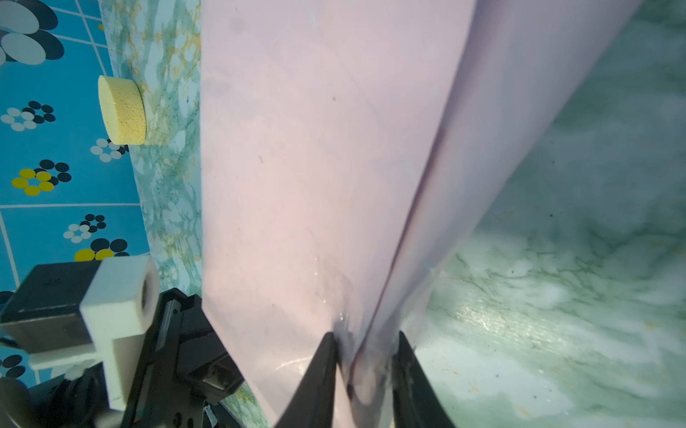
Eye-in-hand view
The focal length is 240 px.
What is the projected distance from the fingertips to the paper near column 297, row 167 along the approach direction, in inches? Approx. 0.9 in.
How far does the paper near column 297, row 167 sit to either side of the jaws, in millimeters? 22 mm left.
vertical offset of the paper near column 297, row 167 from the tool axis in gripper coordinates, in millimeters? 61 mm up.
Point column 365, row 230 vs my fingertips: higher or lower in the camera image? Higher.
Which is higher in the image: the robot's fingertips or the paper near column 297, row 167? The paper near column 297, row 167.
